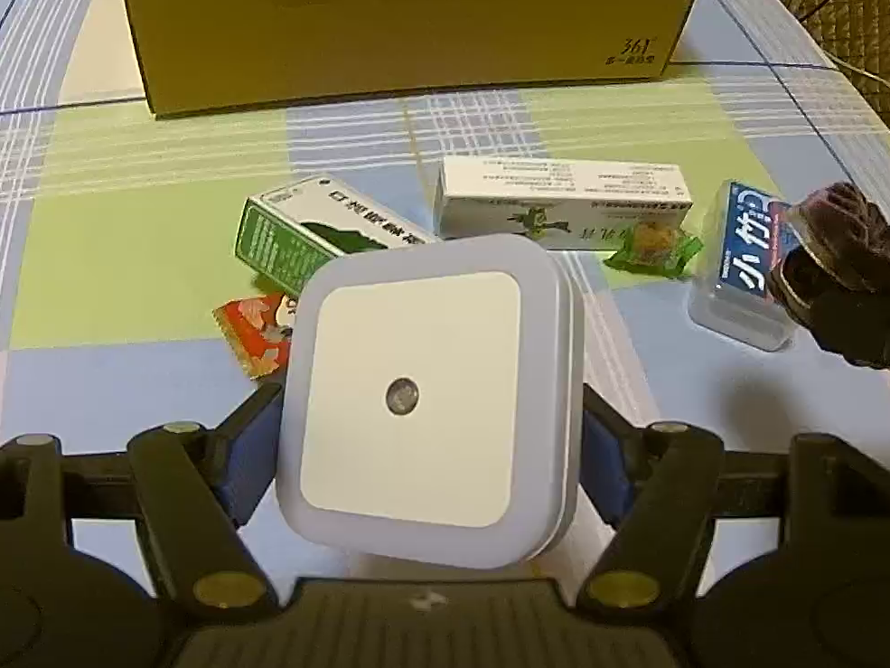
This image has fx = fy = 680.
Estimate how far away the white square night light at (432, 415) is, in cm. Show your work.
True span ≈ 6.1 cm
Opposite edges: (419, 561), (448, 242)
Span in the image = √((448 − 419)² + (561 − 242)²) = 320 px
Depth = focal length × true span ÷ span in the image = 680 × 6.1 ÷ 320 = 13.0 cm
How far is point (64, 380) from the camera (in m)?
0.26
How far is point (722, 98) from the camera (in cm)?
43.7
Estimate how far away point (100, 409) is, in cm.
25.7
